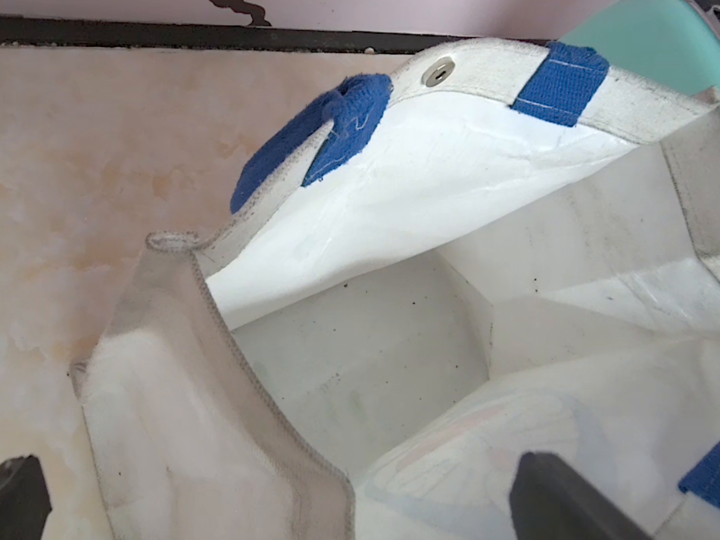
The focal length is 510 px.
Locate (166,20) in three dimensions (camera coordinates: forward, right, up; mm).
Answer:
(423, -179, 216)

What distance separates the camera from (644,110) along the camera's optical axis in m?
0.284

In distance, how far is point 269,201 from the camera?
0.485 feet

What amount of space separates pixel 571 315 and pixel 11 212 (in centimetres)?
38.2

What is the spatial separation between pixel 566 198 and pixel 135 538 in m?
0.323

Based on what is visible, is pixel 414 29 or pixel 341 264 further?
pixel 414 29

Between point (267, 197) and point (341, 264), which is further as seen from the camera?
point (341, 264)

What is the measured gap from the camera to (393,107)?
241 mm

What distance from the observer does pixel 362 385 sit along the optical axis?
41.0 centimetres

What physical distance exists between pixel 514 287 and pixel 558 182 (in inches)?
4.13

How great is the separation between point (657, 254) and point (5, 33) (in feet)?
1.537

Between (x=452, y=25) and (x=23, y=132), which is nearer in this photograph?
(x=23, y=132)

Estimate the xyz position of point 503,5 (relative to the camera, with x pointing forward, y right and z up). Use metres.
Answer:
(0.647, 0.177, 0.316)

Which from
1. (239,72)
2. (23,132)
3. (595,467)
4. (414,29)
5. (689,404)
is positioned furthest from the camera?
(414,29)

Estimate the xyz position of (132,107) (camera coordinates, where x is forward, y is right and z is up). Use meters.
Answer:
(0.366, -0.180, 0.121)

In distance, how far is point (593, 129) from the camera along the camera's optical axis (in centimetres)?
28.5

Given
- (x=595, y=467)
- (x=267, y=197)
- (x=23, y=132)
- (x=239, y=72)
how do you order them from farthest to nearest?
(x=239, y=72) > (x=23, y=132) > (x=595, y=467) > (x=267, y=197)

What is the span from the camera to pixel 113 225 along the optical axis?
337mm

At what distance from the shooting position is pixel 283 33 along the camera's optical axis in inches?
19.51

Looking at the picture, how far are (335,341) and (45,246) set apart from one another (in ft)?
0.724

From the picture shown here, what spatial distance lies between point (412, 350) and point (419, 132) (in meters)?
0.218

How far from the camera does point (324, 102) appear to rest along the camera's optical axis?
0.567ft

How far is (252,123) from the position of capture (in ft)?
1.382
